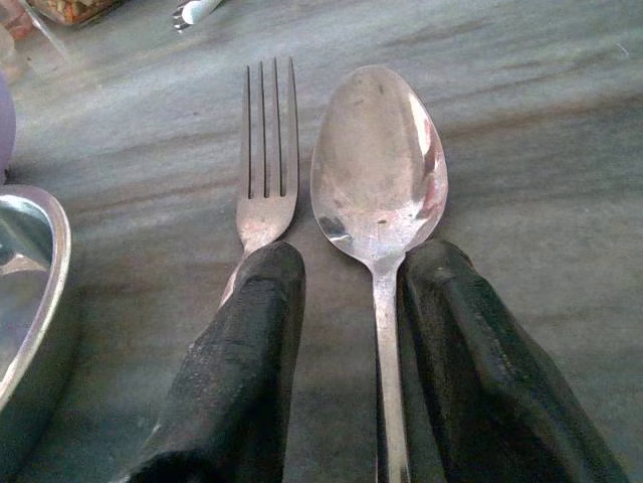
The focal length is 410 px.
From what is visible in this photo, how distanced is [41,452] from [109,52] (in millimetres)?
260

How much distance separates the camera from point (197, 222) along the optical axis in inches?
5.43

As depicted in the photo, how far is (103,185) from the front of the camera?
17.2 centimetres

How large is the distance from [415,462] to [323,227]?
67 mm

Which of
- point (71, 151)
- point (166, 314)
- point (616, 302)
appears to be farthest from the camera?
point (71, 151)

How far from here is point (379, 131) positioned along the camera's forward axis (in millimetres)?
125

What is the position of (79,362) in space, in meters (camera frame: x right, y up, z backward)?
(-0.070, -0.037, -0.117)

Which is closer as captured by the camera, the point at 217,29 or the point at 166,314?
the point at 166,314

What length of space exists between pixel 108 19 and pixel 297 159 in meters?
0.296

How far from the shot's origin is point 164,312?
120 mm

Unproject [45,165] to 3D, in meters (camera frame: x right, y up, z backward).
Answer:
(-0.137, 0.035, -0.201)

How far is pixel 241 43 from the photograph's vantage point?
215 millimetres

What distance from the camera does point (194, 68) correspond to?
0.212 metres

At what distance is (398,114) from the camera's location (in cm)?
12.7

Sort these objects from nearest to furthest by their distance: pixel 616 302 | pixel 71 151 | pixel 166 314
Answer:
pixel 616 302 → pixel 166 314 → pixel 71 151

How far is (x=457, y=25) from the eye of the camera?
0.527 feet

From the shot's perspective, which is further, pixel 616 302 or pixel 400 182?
pixel 400 182

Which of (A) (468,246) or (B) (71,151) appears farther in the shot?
(B) (71,151)

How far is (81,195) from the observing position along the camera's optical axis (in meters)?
0.173

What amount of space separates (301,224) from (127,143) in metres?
0.114

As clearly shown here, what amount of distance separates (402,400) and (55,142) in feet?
0.727

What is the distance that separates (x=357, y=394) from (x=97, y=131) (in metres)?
0.193

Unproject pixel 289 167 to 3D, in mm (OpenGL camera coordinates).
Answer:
(-10, 23, -135)
